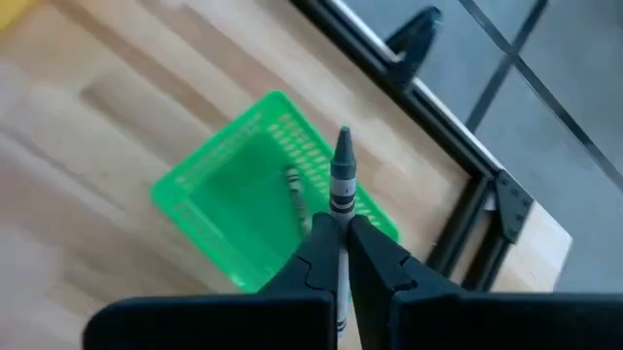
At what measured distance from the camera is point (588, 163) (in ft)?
6.173

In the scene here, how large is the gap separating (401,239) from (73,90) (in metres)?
0.307

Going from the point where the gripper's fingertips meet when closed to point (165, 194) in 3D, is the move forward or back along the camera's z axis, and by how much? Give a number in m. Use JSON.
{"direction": "forward", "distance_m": 0.090}

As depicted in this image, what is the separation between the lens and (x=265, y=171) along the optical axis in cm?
27.2

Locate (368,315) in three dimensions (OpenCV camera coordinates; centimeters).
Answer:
(1.2, 3.4, 7.6)

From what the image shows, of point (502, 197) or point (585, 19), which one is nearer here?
point (502, 197)

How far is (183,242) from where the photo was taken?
246 millimetres

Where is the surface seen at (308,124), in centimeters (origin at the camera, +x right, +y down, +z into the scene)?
(-0.7, -3.6, 23.0)

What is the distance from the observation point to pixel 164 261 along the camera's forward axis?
0.790 ft

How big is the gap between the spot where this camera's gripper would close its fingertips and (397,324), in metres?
0.053

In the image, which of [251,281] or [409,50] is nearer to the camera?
[251,281]

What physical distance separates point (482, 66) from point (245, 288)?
5.797 ft

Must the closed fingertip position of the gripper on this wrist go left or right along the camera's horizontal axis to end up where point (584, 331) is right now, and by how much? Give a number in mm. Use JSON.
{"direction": "right", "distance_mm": 20}

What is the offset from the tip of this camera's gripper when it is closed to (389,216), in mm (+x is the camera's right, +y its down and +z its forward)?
(62, 23, 208)

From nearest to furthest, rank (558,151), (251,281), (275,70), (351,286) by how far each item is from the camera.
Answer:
(351,286) → (251,281) → (275,70) → (558,151)

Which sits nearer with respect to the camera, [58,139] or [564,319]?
[564,319]

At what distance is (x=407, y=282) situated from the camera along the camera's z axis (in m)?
0.062

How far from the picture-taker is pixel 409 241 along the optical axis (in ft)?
1.061

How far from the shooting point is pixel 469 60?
1575 mm

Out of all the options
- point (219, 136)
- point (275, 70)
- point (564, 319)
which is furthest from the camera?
point (275, 70)

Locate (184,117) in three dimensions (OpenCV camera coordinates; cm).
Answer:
(-10.8, -4.7, 25.4)

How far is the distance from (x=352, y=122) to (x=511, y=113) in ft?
5.580

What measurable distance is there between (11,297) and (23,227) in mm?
46

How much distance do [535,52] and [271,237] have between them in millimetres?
2120

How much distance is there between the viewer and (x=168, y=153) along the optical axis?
0.812 ft

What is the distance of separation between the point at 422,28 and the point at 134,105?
0.266 metres

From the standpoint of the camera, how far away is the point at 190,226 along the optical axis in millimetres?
200
